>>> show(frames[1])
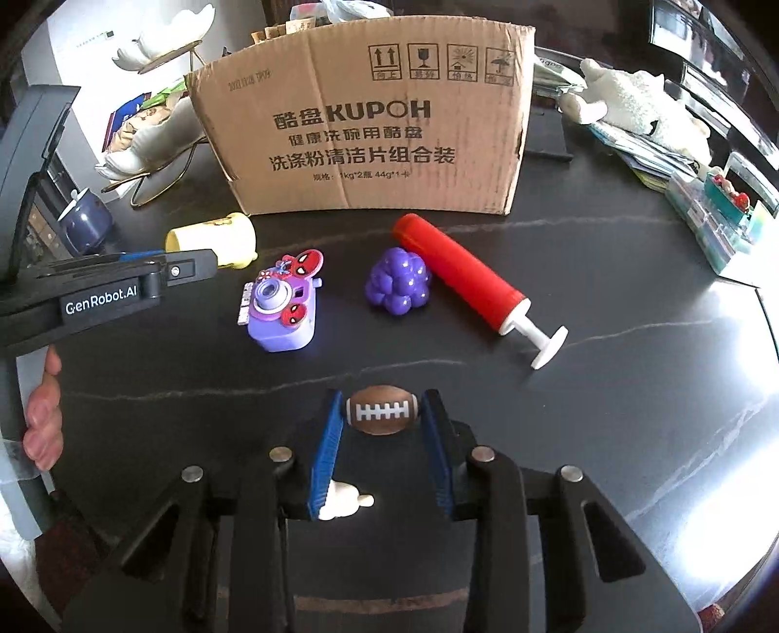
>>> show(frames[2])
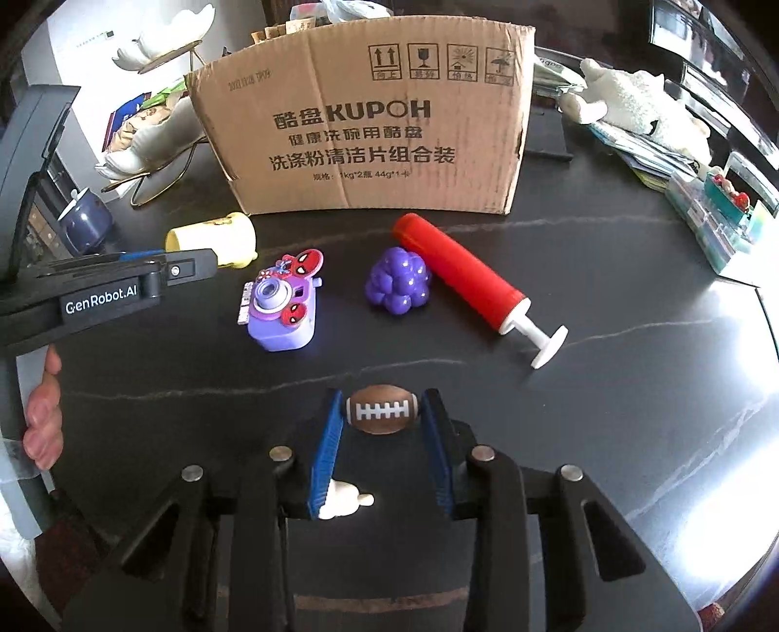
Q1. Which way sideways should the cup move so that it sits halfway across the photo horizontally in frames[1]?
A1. Right.

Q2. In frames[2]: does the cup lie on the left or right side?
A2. Left.

